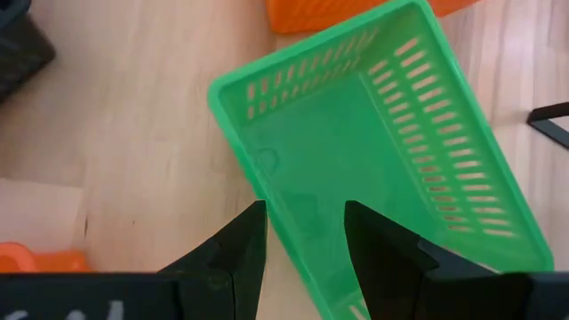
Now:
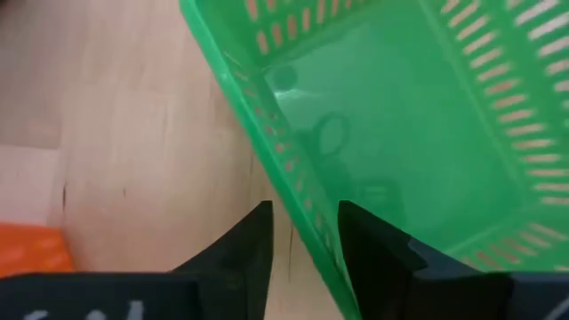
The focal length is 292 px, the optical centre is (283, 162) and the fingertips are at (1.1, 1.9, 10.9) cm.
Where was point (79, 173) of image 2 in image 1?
[99, 206]
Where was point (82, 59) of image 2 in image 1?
[103, 113]
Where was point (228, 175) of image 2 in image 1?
[218, 209]
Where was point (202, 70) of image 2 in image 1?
[199, 126]
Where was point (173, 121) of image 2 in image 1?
[176, 165]
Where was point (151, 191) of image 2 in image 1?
[157, 222]
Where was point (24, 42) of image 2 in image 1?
[56, 99]
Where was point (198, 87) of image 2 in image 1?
[196, 139]
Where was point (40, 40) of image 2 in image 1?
[69, 97]
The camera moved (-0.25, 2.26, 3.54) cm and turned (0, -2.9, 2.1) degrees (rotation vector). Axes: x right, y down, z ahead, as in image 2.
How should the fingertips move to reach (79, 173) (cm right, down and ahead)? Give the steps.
In image 1: (99, 206)
Lens distortion: small
Corrected for the turn = (99, 206) rotated by (0, 2.9, -2.1) degrees = (121, 211)
Disparity in x = 121 - 79 = 42 px
Pixels from centre = 121 - 283 = -162 px
Depth = (focal length * move right - pixels from centre * move ahead) / disparity = (292 * (-0.25) - (-162) * 3.54) / 42 = (-73 - (-573.48)) / 42 = 500.48 / 42 = 11.9 cm
Right of the camera = (x - centre x) * depth / focal length = (79 - 283) * 11.9 / 292 = -8.3 cm
Down from the camera = (y - centre y) * depth / focal length = (173 - 162) * 11.9 / 292 = 0.4 cm
Offset = (right, down, depth) - fingertips = (-8.3, 0.4, 11.9) - (1.1, 1.9, 10.9) = (-9.4, -1.5, 1.0) cm
If I closed now, would that point be between the fingertips? no
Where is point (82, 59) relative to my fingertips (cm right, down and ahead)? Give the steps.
In image 1: (103, 113)
Lens distortion: small
Corrected for the turn = (103, 113) rotated by (0, 2.9, -2.1) degrees = (121, 121)
Disparity in y = 121 - 59 = 62 px
Pixels from centre = 121 - 162 = -41 px
Depth = (focal length * move down - pixels from centre * move ahead) / disparity = (292 * 2.26 - (-41) * 3.54) / 62 = (659.92 - (-145.14)) / 62 = 805.06 / 62 = 13.0 cm
Right of the camera ≈ -9.1 cm
Down from the camera ≈ -4.7 cm
Offset = (right, down, depth) - fingertips = (-9.1, -4.7, 13.0) - (1.1, 1.9, 10.9) = (-10.2, -6.6, 2.1) cm
If I closed now, would that point be between the fingertips? no
